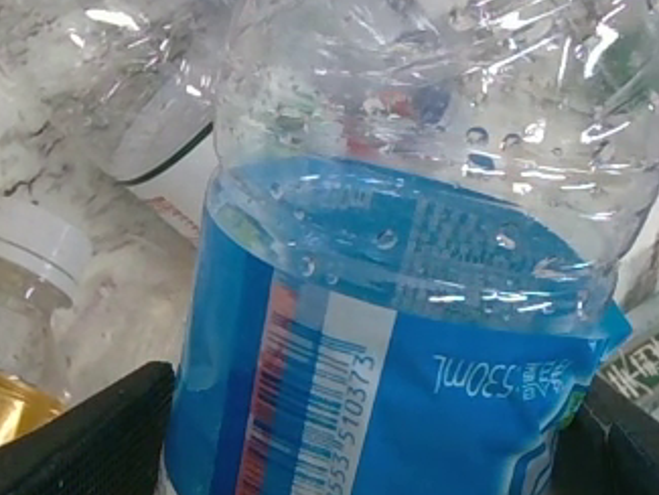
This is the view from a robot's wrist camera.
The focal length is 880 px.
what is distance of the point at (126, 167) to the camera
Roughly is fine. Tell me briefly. 11 inches or so.
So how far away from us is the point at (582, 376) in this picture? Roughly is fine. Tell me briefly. Around 4 inches.
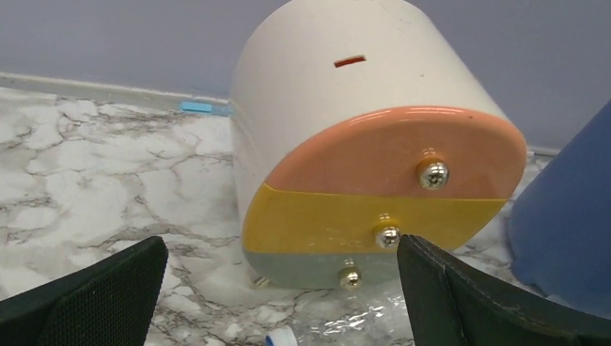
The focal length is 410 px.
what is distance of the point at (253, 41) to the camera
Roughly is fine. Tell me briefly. 14 inches or so.
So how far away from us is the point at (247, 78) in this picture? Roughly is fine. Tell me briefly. Around 14 inches.
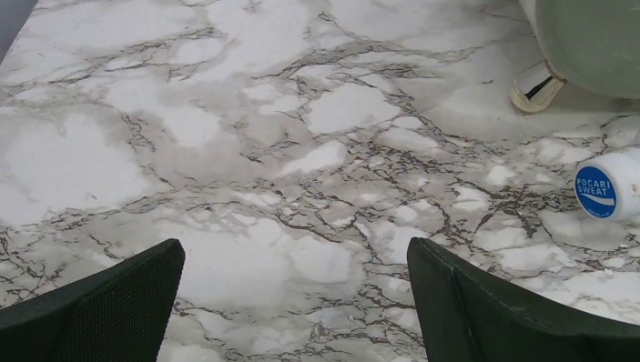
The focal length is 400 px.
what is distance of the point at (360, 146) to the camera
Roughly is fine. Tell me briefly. 9 inches or so.
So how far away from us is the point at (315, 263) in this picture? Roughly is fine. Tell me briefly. Around 8 inches.
